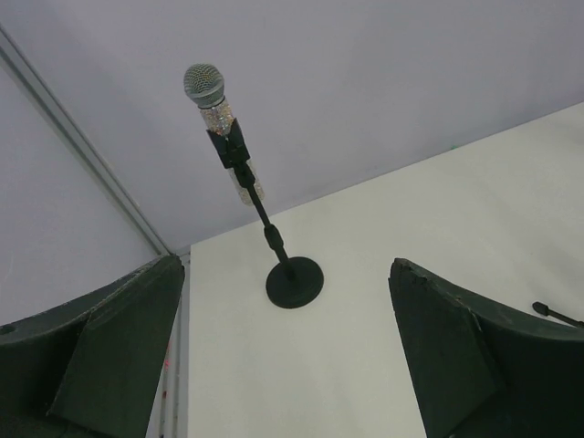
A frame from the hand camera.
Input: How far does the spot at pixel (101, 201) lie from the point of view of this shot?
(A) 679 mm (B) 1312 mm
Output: (A) 679 mm
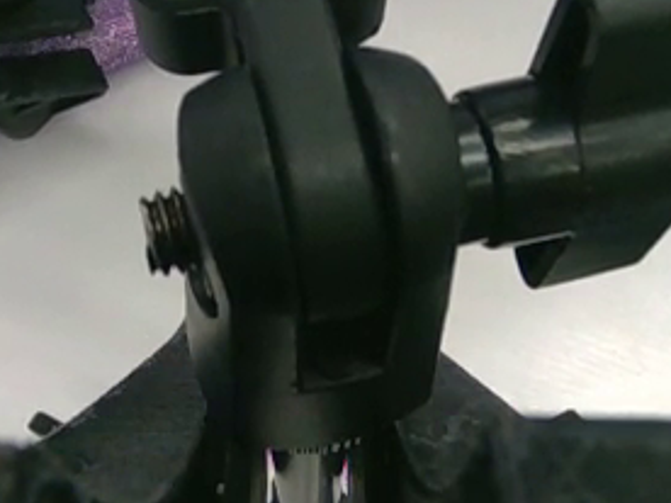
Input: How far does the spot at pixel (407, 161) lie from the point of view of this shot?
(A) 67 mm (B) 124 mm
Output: (A) 67 mm
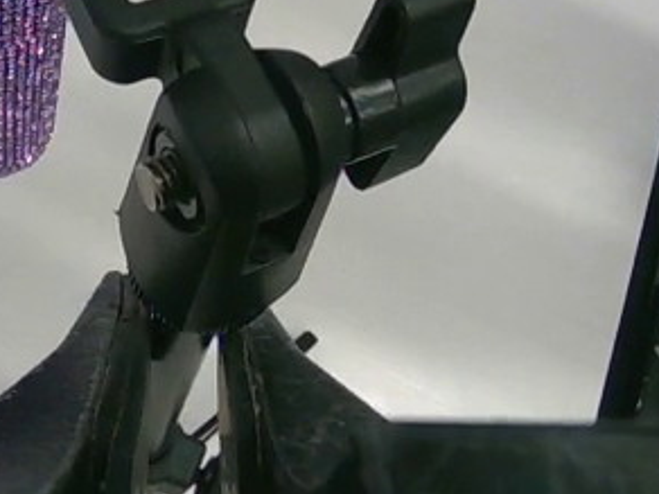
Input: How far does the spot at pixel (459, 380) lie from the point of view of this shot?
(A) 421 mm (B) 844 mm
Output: (A) 421 mm
